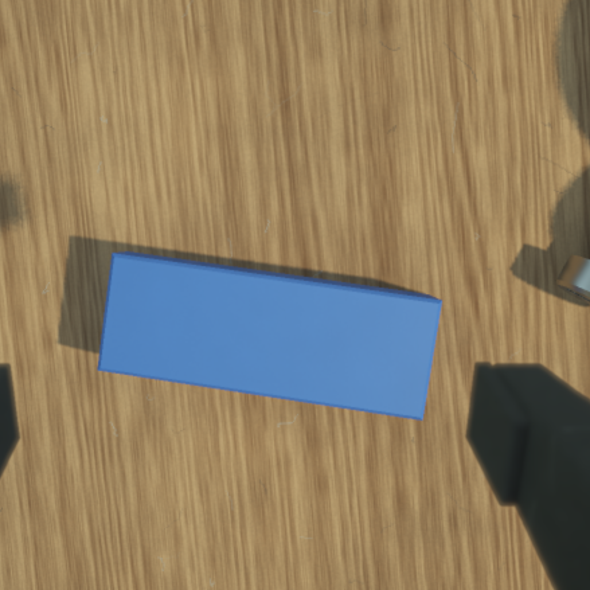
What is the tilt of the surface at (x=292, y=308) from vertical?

90°

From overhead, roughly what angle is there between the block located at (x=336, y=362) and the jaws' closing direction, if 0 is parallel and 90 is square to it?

8°

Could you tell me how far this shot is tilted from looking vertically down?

5°

